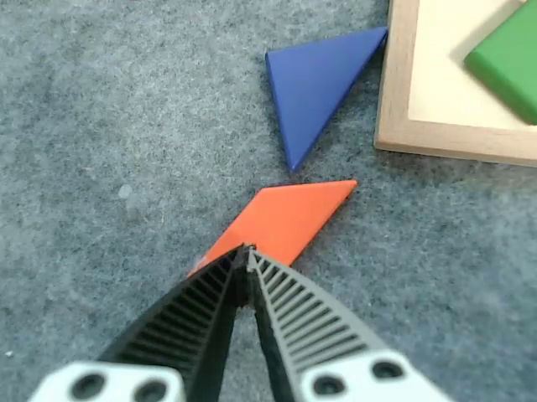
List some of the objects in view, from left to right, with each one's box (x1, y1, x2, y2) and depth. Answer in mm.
- orange parallelogram block: [198, 180, 357, 266]; 132 mm
- blue triangle block: [265, 27, 387, 171]; 140 mm
- wooden tray: [375, 0, 537, 166]; 140 mm
- green block: [465, 0, 537, 125]; 131 mm

